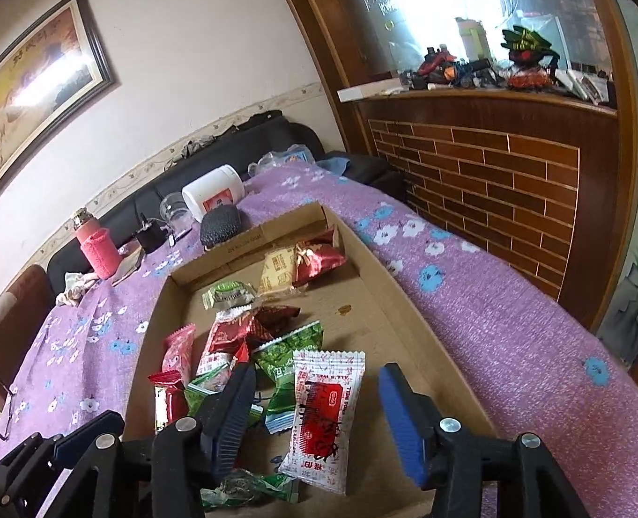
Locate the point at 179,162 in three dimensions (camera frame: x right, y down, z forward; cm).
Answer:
(-80.4, -58.9, 148.1)

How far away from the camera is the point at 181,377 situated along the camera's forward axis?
0.574ft

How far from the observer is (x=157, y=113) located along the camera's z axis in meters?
1.37

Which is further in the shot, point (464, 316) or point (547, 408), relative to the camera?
point (464, 316)

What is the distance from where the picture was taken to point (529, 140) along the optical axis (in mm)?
532

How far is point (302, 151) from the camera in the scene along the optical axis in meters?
1.25

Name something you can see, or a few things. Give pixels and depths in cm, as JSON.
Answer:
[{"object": "red label", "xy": [325, 420], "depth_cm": 12.2}, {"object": "shallow cardboard tray", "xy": [273, 227], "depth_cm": 32.8}]

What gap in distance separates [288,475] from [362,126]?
58.42 inches

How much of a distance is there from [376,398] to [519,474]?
11.5 cm

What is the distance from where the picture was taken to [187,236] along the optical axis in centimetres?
53.9

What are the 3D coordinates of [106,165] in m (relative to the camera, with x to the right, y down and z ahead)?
(-1.290, -0.622, 1.353)

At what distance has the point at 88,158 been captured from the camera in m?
1.27

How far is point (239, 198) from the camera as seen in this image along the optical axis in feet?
1.84

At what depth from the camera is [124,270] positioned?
1.723 ft

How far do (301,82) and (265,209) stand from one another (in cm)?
156.3

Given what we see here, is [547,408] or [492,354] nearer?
[547,408]

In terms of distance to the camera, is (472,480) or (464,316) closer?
(472,480)

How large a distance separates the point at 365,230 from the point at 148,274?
1.275 ft
